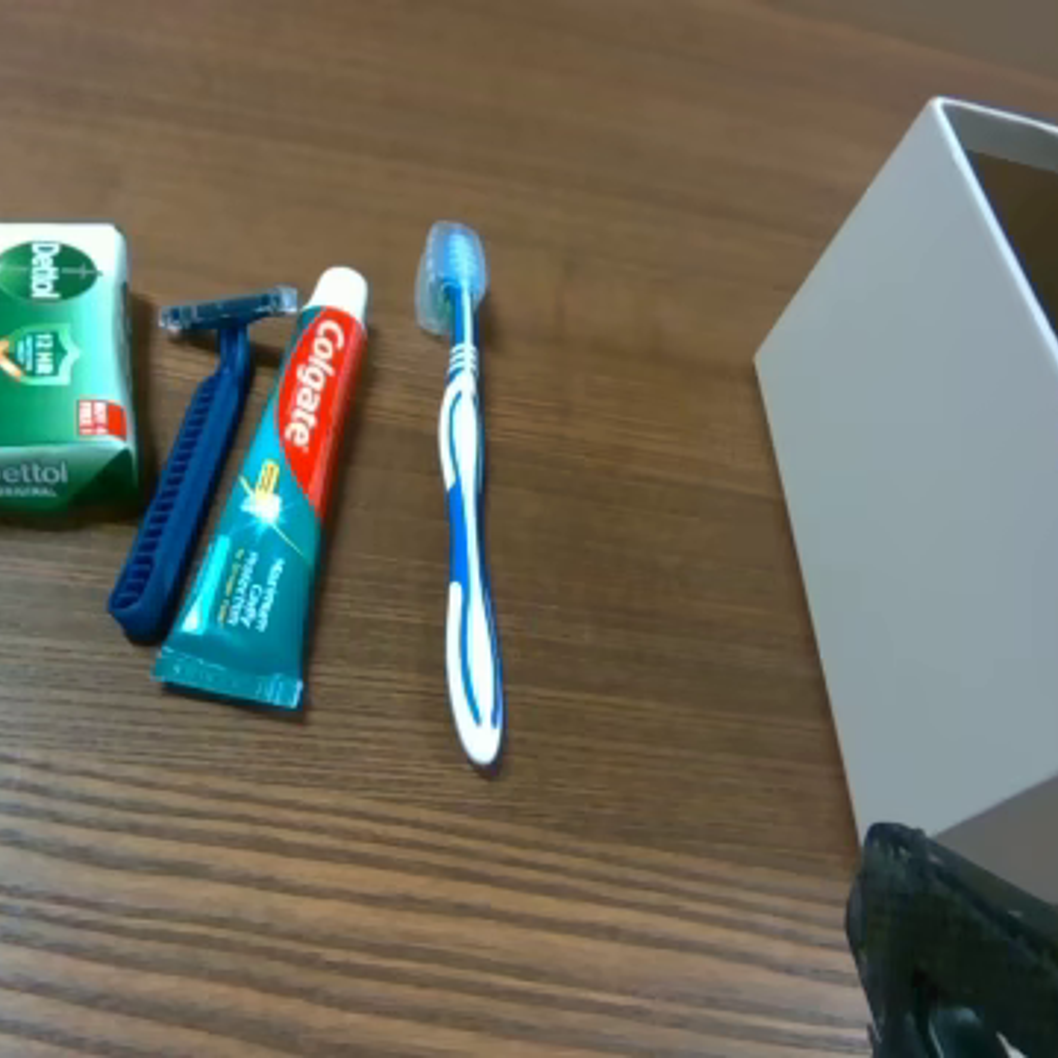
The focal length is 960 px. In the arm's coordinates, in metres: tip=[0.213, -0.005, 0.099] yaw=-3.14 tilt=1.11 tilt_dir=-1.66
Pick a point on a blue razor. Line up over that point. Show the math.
Blue razor: pixel (145, 592)
Going straight down, the gripper lands at: (278, 1052)
Offset right in the image ~ -0.041 m
Offset up in the image ~ 0.096 m
Image right, in the arm's axes = (cos(yaw), sin(yaw)) = (cos(-3.14), sin(-3.14)) = (-1.000, -0.002)
Image up, in the arm's axes = (-sin(yaw), cos(yaw)) = (0.002, -1.000)
Move = offset right * image right + offset up * image up = -0.041 * (-1.000, -0.002) + 0.096 * (0.002, -1.000) = (0.041, -0.096) m
Goal = tip + move = (0.213, -0.005) + (0.041, -0.096) = (0.254, -0.101) m
Length of the move = sqrt(0.041**2 + (-0.096)**2) = 0.104 m
Lined up already (within 0.02 m)? 0.104 >= 0.02, so no
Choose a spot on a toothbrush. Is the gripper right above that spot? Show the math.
Toothbrush: pixel (451, 274)
Going straight down, the gripper lands at: (278, 1052)
Offset right in the image ~ 0.034 m
Offset up in the image ~ 0.219 m
Image right, in the arm's axes = (cos(yaw), sin(yaw)) = (cos(-3.14), sin(-3.14)) = (-1.000, -0.002)
Image up, in the arm's axes = (-sin(yaw), cos(yaw)) = (0.002, -1.000)
Move = offset right * image right + offset up * image up = 0.034 * (-1.000, -0.002) + 0.219 * (0.002, -1.000) = (-0.034, -0.219) m
Goal = tip + move = (0.213, -0.005) + (-0.034, -0.219) = (0.179, -0.224) m
Length of the move = sqrt((-0.034)**2 + (-0.219)**2) = 0.222 m
Lined up (within 0.02 m)? 0.222 >= 0.02, so no
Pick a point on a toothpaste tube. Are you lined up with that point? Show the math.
Toothpaste tube: pixel (236, 642)
Going straight down, the gripper lands at: (278, 1052)
Offset right in the image ~ -0.018 m
Offset up in the image ~ 0.085 m
Image right, in the arm's axes = (cos(yaw), sin(yaw)) = (cos(-3.14), sin(-3.14)) = (-1.000, -0.002)
Image up, in the arm's axes = (-sin(yaw), cos(yaw)) = (0.002, -1.000)
Move = offset right * image right + offset up * image up = -0.018 * (-1.000, -0.002) + 0.085 * (0.002, -1.000) = (0.018, -0.085) m
Goal = tip + move = (0.213, -0.005) + (0.018, -0.085) = (0.231, -0.090) m
Length of the move = sqrt(0.018**2 + (-0.085)**2) = 0.087 m
Lined up (within 0.02 m)? 0.087 >= 0.02, so no
